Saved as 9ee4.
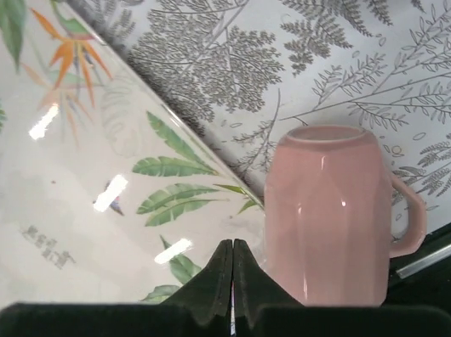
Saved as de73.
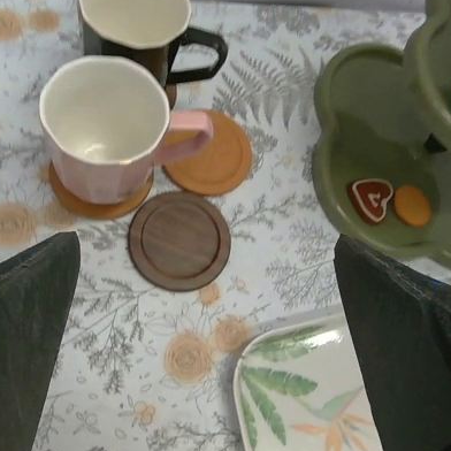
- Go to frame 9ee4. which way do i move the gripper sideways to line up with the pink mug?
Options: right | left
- right
